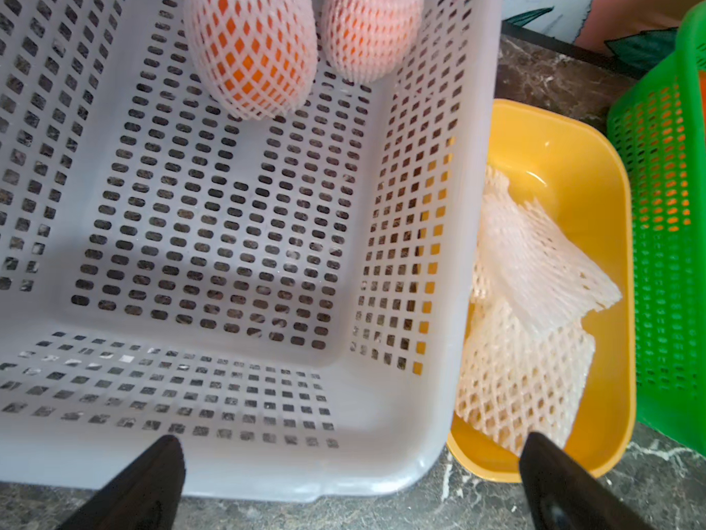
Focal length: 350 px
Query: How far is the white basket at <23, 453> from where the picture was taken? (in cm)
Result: around 12.9 cm
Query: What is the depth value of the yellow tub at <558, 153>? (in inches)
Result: around 11.7 in
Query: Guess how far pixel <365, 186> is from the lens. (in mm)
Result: around 281 mm
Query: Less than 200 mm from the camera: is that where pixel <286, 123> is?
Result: no
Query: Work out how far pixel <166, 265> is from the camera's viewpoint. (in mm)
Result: around 237 mm
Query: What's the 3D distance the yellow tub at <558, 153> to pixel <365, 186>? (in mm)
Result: around 170 mm
